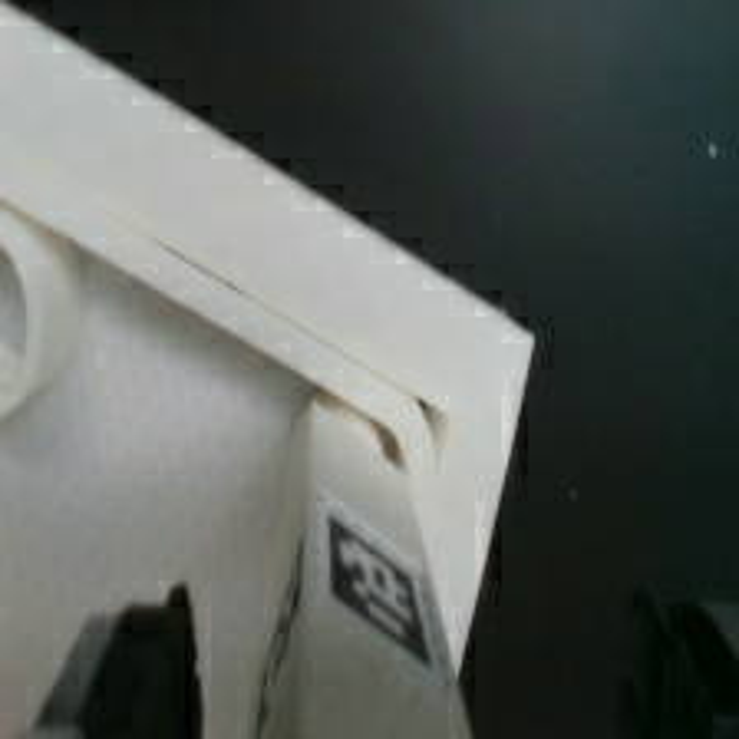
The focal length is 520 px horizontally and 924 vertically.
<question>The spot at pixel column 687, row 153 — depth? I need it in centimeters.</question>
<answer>18.4 cm</answer>
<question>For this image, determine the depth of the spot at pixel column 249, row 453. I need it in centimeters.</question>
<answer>17.7 cm</answer>
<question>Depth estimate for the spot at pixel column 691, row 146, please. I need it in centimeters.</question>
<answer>18.4 cm</answer>
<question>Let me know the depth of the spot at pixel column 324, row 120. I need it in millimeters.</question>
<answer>171 mm</answer>
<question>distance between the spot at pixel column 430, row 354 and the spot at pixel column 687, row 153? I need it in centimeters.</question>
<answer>10.7 cm</answer>
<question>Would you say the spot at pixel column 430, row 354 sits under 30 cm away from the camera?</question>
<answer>yep</answer>
